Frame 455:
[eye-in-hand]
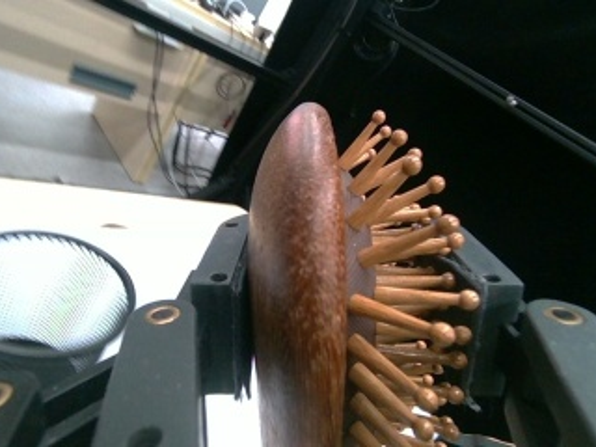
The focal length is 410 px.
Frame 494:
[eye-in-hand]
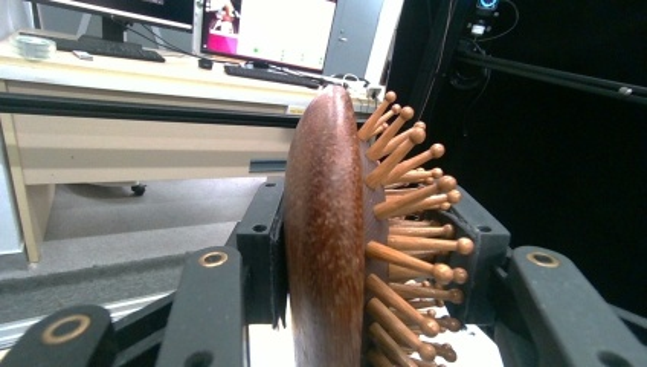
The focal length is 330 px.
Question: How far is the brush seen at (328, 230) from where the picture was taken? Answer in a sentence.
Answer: The brush seen at (328, 230) has a depth from the camera of 6.6 centimetres.

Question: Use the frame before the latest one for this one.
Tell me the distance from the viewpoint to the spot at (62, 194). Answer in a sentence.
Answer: The distance between the camera and the spot at (62, 194) comes out to 44.8 centimetres.

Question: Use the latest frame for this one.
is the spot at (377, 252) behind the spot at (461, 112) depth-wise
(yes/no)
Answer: No.

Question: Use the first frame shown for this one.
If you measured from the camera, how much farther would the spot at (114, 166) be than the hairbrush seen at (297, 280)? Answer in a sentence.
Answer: The depth offset of the spot at (114, 166) relative to the hairbrush seen at (297, 280) is 161.7 centimetres.

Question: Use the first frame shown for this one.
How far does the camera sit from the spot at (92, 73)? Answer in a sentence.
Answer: From the look of it, the spot at (92, 73) is 130.8 centimetres from the camera.

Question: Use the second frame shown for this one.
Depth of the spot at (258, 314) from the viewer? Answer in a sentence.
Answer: The camera is separated from the spot at (258, 314) by 8.0 centimetres.

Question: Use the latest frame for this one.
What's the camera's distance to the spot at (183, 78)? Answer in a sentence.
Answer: The picture puts the spot at (183, 78) at a depth of 118.0 centimetres.

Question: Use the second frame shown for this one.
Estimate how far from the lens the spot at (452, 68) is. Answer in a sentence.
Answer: The distance from the camera to the spot at (452, 68) is 128.7 centimetres.

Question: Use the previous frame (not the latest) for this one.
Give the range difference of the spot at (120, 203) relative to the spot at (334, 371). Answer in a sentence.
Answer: From the camera, the spot at (120, 203) is more distant than the spot at (334, 371) by 42.4 centimetres.

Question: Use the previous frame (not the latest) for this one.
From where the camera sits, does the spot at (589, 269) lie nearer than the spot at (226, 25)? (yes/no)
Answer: Yes.

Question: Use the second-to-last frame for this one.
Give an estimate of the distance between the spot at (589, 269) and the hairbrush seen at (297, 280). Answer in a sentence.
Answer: The spot at (589, 269) and the hairbrush seen at (297, 280) are 114.1 centimetres apart.

